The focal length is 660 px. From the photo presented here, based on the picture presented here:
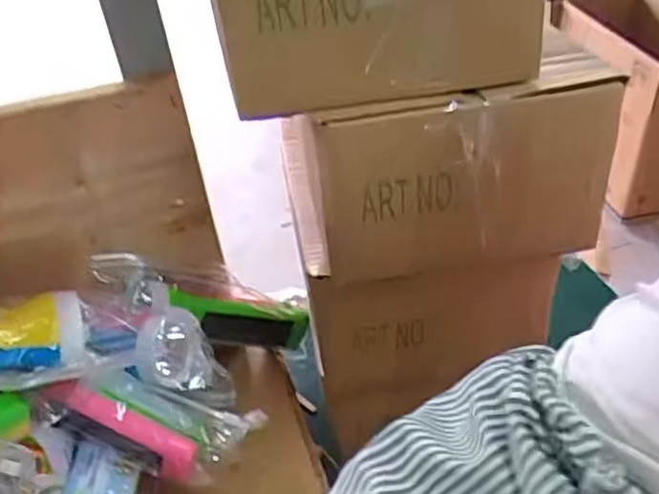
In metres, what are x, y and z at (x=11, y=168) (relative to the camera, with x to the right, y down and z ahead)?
(-0.239, -0.059, 0.492)

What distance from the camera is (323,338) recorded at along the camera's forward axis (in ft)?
1.541

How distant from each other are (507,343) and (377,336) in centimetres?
9.7

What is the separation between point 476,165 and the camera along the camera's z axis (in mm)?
374

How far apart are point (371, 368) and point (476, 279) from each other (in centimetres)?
11.2

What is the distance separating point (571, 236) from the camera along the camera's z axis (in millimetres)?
420

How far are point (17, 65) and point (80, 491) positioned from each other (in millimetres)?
359

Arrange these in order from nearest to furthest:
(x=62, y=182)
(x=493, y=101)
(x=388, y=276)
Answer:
(x=493, y=101)
(x=388, y=276)
(x=62, y=182)

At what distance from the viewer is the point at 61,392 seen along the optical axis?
1.532 feet

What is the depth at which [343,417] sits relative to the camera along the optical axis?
0.522 metres

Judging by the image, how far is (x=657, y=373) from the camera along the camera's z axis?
192mm

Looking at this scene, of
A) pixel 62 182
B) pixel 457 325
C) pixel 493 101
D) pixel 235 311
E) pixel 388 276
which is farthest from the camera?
pixel 235 311

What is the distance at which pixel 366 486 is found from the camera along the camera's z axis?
23.3 cm

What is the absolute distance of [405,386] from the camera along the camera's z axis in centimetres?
50.5

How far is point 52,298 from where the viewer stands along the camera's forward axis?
0.450 meters

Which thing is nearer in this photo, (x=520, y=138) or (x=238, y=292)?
(x=520, y=138)

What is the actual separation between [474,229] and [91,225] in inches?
12.63

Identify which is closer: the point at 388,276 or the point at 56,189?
the point at 388,276

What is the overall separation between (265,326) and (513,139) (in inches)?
12.87

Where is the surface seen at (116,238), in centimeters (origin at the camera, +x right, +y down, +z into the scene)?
(-18.2, -0.7, 56.0)

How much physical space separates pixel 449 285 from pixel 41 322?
27.3 centimetres

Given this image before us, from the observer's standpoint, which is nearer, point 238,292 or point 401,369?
point 401,369

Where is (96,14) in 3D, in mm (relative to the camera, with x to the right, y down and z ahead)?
(-172, -172, 486)
